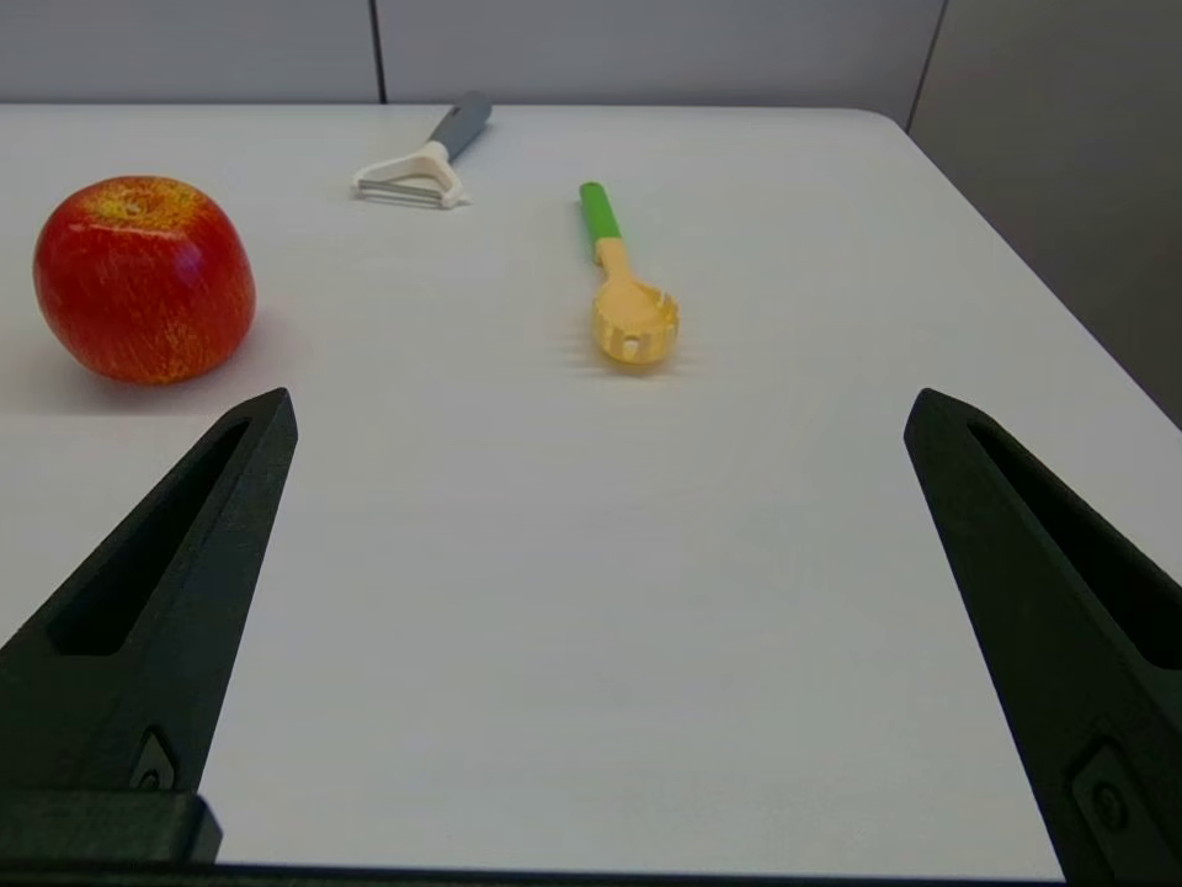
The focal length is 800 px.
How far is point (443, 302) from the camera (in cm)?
40.5
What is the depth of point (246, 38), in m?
0.582
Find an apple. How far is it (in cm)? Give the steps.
Position in the image: (143, 279)
Opposite edges: (114, 178), (172, 383)
Span in pixels = sqrt((172 - 114)^2 + (383 - 178)^2) = 213 px
Physical span ≈ 8.6 cm
Distance = focal length * physical span / span in pixels = 800 * 8.6 / 213 = 32.3 cm
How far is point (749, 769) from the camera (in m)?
0.227
